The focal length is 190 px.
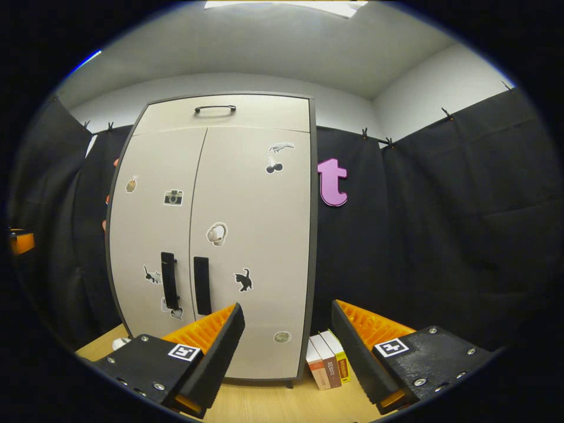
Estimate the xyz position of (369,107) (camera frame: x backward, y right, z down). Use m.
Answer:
(-1.940, 1.159, -1.576)

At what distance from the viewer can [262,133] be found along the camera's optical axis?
479 mm

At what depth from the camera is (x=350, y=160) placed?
3.531 feet

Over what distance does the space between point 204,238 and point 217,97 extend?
0.51 metres

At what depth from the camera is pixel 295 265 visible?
434mm

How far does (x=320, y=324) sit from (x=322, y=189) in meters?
0.86

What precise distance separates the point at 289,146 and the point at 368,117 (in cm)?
206.5

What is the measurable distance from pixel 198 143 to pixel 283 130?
240 millimetres

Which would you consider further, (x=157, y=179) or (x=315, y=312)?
(x=315, y=312)

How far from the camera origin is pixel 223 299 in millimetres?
387

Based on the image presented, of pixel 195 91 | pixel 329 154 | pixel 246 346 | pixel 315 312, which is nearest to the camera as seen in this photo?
pixel 246 346

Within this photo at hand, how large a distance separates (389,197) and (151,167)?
122.9cm

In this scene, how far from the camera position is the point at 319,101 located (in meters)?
1.79

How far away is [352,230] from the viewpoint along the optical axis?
3.176ft

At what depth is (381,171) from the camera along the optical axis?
42.71 inches

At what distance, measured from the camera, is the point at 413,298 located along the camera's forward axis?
739 mm

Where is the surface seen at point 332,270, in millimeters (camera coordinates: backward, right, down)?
(-913, 263, 349)

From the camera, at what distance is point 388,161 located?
1115 mm

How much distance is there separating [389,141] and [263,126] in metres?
1.11

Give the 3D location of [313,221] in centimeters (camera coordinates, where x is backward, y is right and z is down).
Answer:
(-45.8, 7.8, 2.9)

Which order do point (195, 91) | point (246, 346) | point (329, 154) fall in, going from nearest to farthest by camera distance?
1. point (246, 346)
2. point (329, 154)
3. point (195, 91)

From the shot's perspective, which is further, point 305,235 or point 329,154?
point 329,154

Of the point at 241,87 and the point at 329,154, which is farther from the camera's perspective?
the point at 241,87
